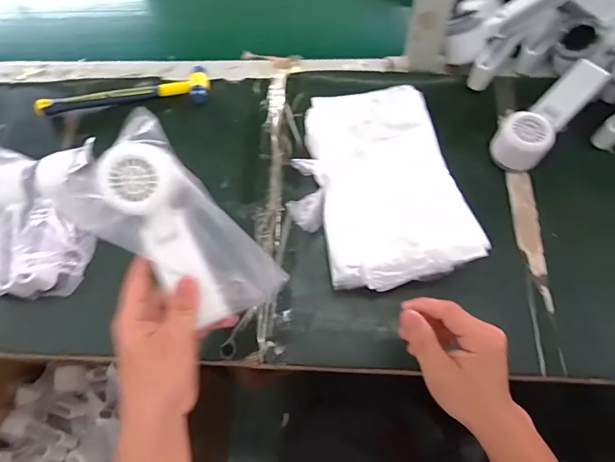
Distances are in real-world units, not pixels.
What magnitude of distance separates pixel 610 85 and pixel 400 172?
310mm

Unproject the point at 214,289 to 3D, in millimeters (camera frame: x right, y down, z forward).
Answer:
(-82, 52, 374)

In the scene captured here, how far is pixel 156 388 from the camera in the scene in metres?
0.33

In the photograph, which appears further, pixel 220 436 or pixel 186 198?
pixel 220 436

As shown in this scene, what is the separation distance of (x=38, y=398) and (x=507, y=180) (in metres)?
0.90

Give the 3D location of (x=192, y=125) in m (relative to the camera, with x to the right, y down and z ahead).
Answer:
(-0.163, -0.149, 0.598)

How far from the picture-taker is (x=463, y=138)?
60.2 cm

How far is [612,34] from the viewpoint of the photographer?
1.777 ft

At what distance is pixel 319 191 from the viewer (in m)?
0.50

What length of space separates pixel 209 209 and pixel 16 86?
1.719 feet

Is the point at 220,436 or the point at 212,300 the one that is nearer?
the point at 212,300

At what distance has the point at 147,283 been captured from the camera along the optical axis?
0.37 metres

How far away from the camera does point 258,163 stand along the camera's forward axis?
0.57 meters

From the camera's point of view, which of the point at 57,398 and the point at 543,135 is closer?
the point at 543,135

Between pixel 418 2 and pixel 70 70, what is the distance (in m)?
0.52

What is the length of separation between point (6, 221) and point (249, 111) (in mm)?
335

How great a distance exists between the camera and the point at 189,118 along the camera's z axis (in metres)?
0.60

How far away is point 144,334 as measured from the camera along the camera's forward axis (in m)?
0.34

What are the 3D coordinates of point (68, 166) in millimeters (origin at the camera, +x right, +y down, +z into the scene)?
(-294, -80, 519)

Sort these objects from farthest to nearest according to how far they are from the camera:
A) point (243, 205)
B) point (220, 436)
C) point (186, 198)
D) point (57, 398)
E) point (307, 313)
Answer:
point (220, 436)
point (57, 398)
point (243, 205)
point (307, 313)
point (186, 198)

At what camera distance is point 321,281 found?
498 mm

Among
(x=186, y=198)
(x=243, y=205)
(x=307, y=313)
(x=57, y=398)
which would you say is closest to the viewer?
(x=186, y=198)

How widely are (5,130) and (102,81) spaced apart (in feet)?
0.51
